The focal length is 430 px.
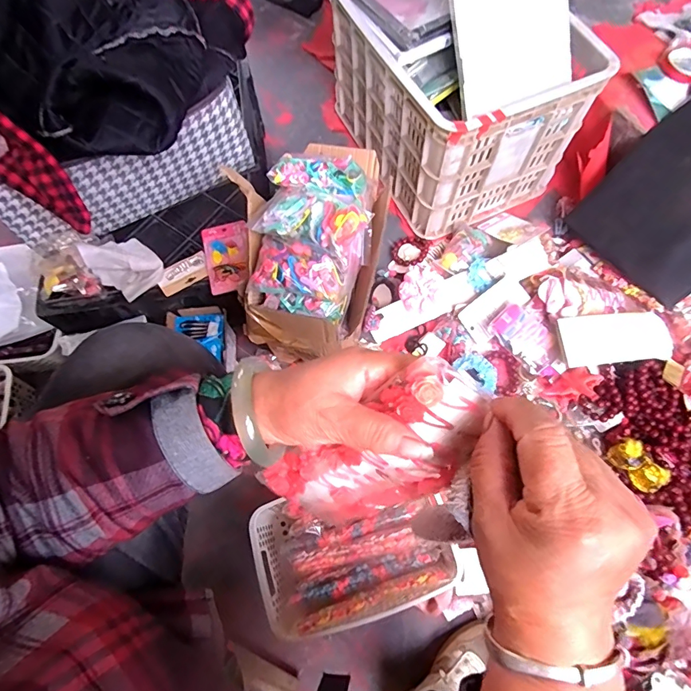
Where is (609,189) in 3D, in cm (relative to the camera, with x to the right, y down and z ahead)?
(52.5, -30.9, 85.1)

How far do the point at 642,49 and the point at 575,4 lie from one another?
196 millimetres

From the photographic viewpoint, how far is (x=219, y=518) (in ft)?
2.439

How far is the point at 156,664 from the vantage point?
0.802ft

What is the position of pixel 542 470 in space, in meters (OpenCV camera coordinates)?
(0.086, 0.054, 0.186)

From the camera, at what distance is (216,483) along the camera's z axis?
30.2cm

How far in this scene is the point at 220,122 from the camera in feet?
2.203

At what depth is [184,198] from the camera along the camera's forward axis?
78.0 cm

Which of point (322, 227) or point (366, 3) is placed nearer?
point (322, 227)

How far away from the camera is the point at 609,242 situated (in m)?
0.874

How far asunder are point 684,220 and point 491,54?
47.1 centimetres

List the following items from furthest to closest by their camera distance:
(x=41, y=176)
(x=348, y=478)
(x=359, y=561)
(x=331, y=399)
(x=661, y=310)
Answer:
(x=661, y=310)
(x=359, y=561)
(x=41, y=176)
(x=348, y=478)
(x=331, y=399)

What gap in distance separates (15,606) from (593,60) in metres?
1.044

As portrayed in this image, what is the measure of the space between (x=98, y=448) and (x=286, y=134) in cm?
102.3

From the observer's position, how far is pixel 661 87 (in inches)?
34.36

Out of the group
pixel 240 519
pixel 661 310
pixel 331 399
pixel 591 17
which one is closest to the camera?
pixel 331 399

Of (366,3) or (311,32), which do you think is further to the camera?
(311,32)

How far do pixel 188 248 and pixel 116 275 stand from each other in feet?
0.419

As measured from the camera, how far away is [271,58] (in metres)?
1.147

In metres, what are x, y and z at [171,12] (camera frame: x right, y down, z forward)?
(-0.238, -0.457, 0.587)

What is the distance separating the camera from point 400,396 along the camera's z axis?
250 millimetres

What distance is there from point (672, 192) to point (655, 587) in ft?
2.250
